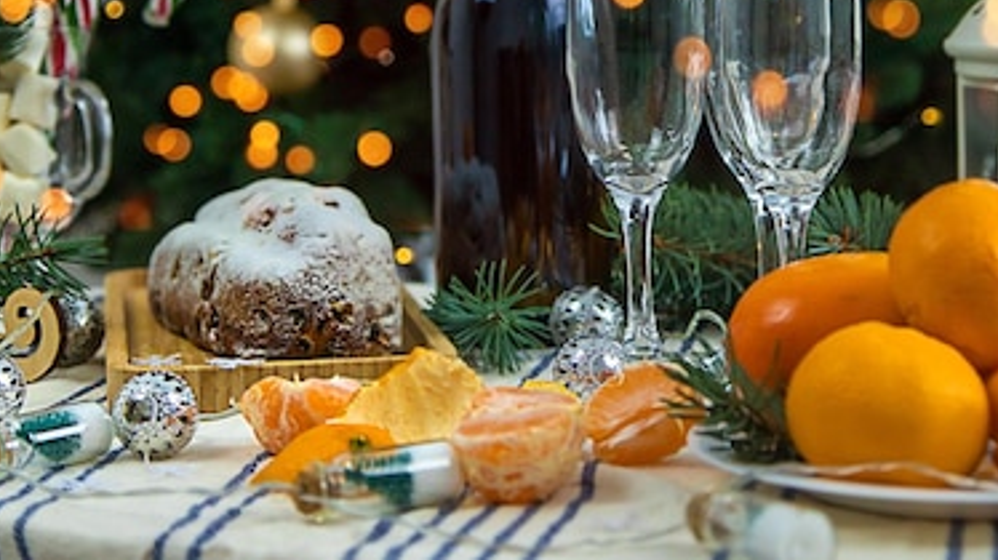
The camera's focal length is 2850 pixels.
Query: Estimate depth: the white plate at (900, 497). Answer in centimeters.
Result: 104.3
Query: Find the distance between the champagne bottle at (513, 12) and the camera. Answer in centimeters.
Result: 143.1
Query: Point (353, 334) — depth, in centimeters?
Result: 129.9
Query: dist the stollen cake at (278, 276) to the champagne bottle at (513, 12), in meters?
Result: 0.214
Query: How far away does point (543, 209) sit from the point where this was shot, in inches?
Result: 55.7
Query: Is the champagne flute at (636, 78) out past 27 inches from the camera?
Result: Yes
